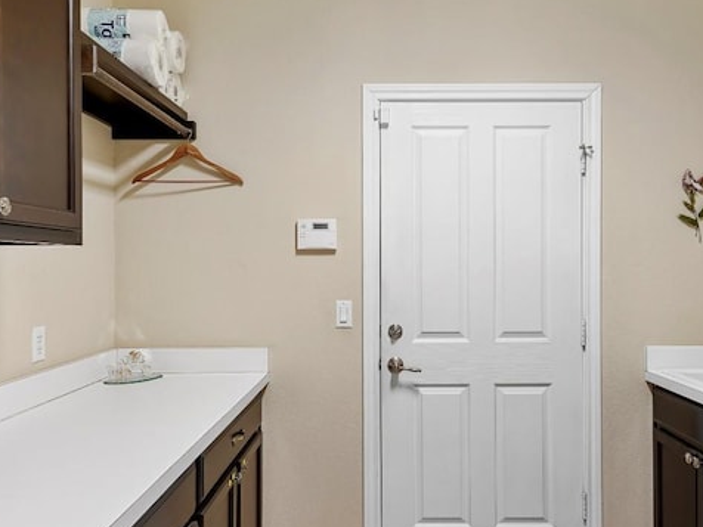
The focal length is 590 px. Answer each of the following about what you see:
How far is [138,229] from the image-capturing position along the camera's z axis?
2.52 m

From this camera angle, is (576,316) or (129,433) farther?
(576,316)

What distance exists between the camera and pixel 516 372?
243 cm

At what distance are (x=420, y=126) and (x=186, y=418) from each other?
4.93ft

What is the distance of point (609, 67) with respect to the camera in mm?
2454

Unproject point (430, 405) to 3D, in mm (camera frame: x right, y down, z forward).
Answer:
(335, 600, 2455)

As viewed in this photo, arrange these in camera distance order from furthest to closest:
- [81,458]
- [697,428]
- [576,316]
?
1. [576,316]
2. [697,428]
3. [81,458]

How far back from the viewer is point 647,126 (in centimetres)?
244

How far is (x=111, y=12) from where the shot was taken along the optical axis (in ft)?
6.99

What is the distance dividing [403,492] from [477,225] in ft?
3.84

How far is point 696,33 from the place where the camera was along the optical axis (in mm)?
2455

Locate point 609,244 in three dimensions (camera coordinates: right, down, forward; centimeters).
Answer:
(108, -8, 243)

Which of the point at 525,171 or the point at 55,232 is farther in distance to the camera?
the point at 525,171

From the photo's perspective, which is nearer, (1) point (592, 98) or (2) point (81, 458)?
(2) point (81, 458)

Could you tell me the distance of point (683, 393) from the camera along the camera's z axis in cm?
208

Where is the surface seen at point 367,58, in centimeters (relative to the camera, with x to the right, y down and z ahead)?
(7, -86, 249)

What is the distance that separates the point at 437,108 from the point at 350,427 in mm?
1391

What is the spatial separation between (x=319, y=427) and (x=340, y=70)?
151cm

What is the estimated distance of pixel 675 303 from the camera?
7.97 feet

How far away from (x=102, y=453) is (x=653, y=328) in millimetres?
2140

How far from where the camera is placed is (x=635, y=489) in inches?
94.6

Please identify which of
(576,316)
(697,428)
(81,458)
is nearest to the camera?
(81,458)

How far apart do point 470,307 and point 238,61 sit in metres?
1.42
